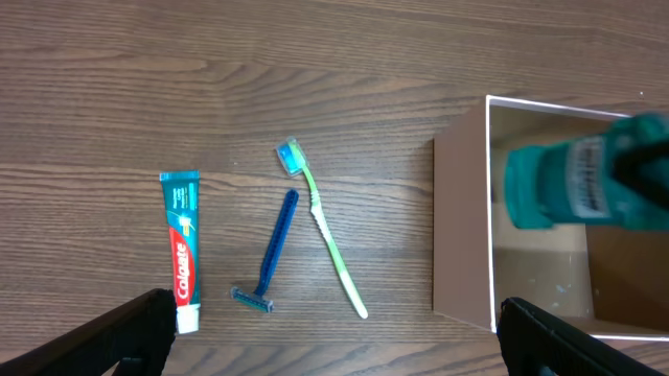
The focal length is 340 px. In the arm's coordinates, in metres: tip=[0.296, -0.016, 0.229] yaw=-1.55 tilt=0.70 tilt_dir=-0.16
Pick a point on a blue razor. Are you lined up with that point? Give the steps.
Blue razor: at (254, 301)
Where the gripper would land if lowered vertically: (295, 279)
Gap right in the picture ≈ -0.036 m
Gap up in the picture ≈ -0.019 m
Picture right, in the arm's axes = (cos(yaw), sin(yaw)) = (cos(-1.55), sin(-1.55)) = (0.021, -1.000)
Picture up, in the arm's axes = (-sin(yaw), cos(yaw)) = (1.000, 0.021)
Move = gap right · picture right + gap up · picture up = -0.036 · (0.021, -1.000) + (-0.019) · (1.000, 0.021) = (-0.020, 0.036) m
Goal = tip + move = (0.296, -0.016) + (-0.020, 0.036) = (0.276, 0.020) m
Distance to move = √((-0.020)² + 0.036²) = 0.041 m
Lined up (within 0.02 m)? 0.041 ≥ 0.02, so no
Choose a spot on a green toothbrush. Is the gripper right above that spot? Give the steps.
Green toothbrush: at (289, 150)
Where the gripper would land if lowered vertically: (295, 279)
Gap right in the picture ≈ -0.011 m
Gap up in the picture ≈ 0.124 m
Picture right, in the arm's axes = (cos(yaw), sin(yaw)) = (cos(-1.55), sin(-1.55)) = (0.021, -1.000)
Picture up, in the arm's axes = (-sin(yaw), cos(yaw)) = (1.000, 0.021)
Move = gap right · picture right + gap up · picture up = -0.011 · (0.021, -1.000) + 0.124 · (1.000, 0.021) = (0.124, 0.014) m
Goal = tip + move = (0.296, -0.016) + (0.124, 0.014) = (0.420, -0.002) m
Distance to move = √(0.124² + 0.014²) = 0.125 m
Lined up (within 0.02 m)? 0.125 ≥ 0.02, so no
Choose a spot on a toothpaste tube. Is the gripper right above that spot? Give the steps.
Toothpaste tube: at (180, 182)
Where the gripper would land if lowered vertically: (295, 279)
Gap right in the picture ≈ -0.112 m
Gap up in the picture ≈ 0.088 m
Picture right, in the arm's axes = (cos(yaw), sin(yaw)) = (cos(-1.55), sin(-1.55)) = (0.021, -1.000)
Picture up, in the arm's axes = (-sin(yaw), cos(yaw)) = (1.000, 0.021)
Move = gap right · picture right + gap up · picture up = -0.112 · (0.021, -1.000) + 0.088 · (1.000, 0.021) = (0.086, 0.114) m
Goal = tip + move = (0.296, -0.016) + (0.086, 0.114) = (0.382, 0.098) m
Distance to move = √(0.086² + 0.114²) = 0.143 m
Lined up (within 0.02 m)? 0.143 ≥ 0.02, so no
